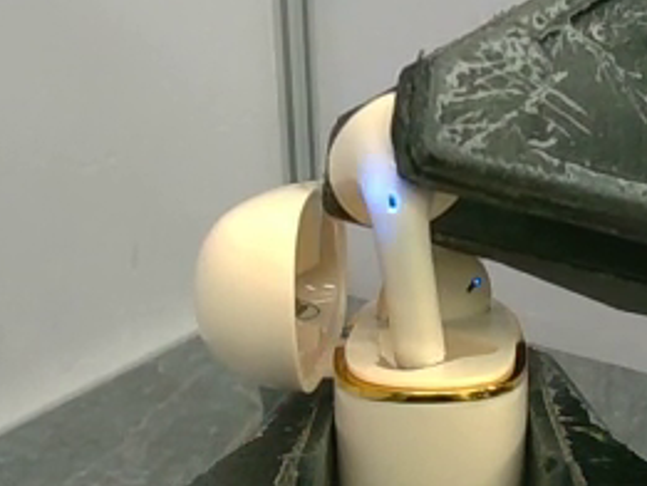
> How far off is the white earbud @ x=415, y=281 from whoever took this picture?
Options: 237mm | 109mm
109mm
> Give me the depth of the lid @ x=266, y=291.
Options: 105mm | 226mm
105mm
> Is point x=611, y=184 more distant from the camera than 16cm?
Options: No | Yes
No
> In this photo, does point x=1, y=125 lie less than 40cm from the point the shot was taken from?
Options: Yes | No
No
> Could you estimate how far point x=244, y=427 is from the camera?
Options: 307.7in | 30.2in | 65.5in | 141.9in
30.2in
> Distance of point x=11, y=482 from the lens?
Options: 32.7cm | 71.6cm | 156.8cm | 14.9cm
71.6cm
